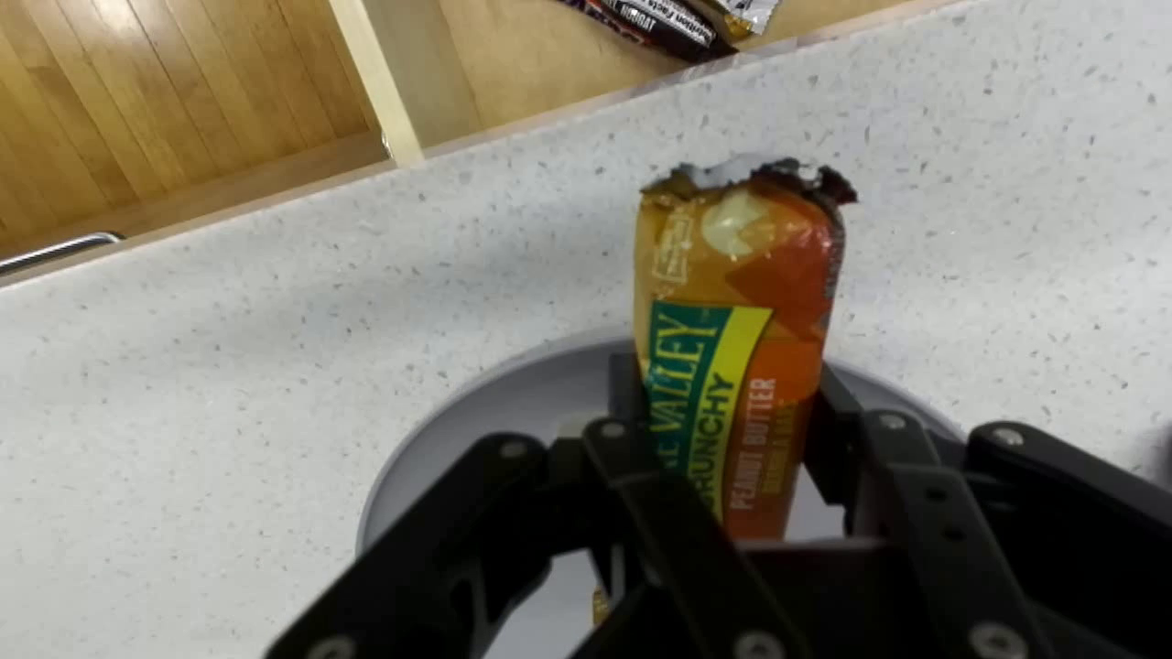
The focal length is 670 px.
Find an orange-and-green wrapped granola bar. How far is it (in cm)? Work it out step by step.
Position in the image: (737, 310)
Edges: (633, 323), (822, 361)
Apparent span = √((822 − 633)² + (361 − 323)²) = 193 px
Real span ≈ 4.0 cm
Distance from the camera = focal length × real span / apparent span = 670 × 4.0 / 193 = 13.9 cm
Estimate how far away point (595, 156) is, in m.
0.20
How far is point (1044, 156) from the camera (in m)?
0.19
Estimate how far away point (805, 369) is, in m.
0.14
